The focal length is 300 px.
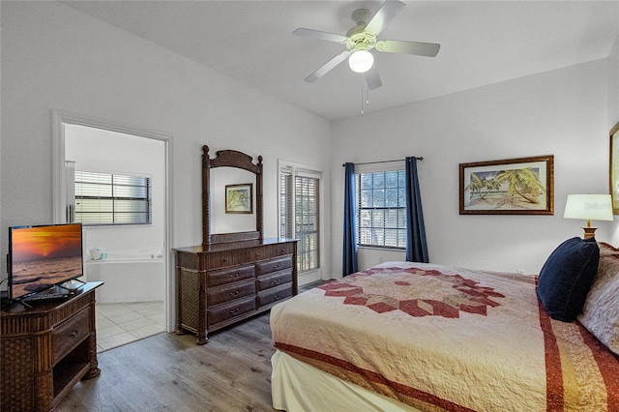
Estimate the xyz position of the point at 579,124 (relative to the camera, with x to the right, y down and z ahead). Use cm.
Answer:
(313, -95, 346)

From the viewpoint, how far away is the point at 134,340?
296cm

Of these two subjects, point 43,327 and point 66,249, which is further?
point 66,249

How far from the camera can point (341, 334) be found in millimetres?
1649

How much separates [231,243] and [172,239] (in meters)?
0.68

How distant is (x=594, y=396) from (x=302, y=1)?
2.86 m

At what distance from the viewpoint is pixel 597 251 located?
1614 mm

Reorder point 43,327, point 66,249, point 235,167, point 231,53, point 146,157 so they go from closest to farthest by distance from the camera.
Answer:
point 43,327 → point 66,249 → point 231,53 → point 235,167 → point 146,157

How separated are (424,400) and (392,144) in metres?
4.05

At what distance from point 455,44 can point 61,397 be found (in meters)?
4.32

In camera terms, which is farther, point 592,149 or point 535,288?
point 592,149

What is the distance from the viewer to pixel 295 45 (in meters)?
3.03

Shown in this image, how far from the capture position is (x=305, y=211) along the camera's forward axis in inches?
204

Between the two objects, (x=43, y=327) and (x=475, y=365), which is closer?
(x=475, y=365)

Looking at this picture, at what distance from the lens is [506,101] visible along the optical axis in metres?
3.88

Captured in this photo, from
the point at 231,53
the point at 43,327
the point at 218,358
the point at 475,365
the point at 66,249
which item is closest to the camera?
the point at 475,365

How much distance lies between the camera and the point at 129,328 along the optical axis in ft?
10.7

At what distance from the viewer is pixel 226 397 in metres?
2.09

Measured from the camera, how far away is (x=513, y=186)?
12.6 ft

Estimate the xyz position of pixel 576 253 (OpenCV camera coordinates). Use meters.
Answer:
(1.50, 0.27, 1.68)

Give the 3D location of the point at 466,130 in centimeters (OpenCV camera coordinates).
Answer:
(220, -106, 418)

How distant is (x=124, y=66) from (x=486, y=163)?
4330 mm

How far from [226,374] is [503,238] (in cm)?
367
